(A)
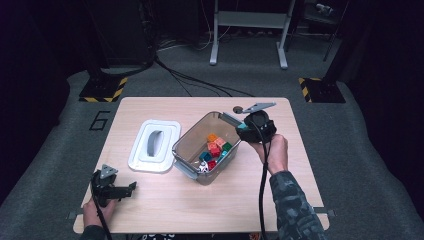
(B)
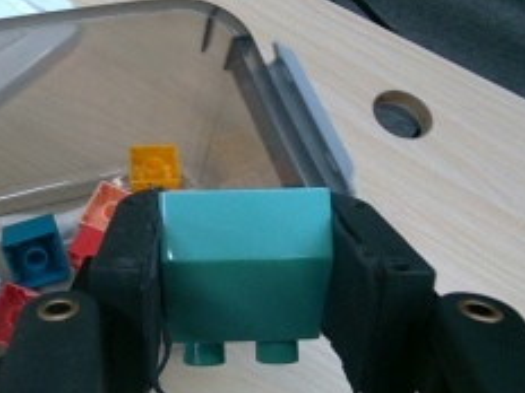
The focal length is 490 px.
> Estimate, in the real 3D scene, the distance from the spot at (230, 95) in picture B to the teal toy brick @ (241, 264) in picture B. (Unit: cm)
My estimate is 18.3 cm.
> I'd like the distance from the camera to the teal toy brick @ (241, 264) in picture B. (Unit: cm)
I'd say 8.9 cm.
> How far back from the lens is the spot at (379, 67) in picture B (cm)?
43.8 cm from the camera.
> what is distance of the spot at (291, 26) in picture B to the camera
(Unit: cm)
Depth: 44.3 cm.
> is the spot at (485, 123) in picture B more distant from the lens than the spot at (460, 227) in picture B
yes
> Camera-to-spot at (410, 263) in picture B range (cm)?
Somewhere near 7.7 cm.
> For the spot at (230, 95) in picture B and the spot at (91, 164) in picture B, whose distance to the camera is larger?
The spot at (91, 164) in picture B.
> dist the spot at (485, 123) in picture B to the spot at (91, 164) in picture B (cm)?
Just about 31.7 cm.
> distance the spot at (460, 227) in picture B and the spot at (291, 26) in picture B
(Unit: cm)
Roughly 22.1 cm in a straight line.
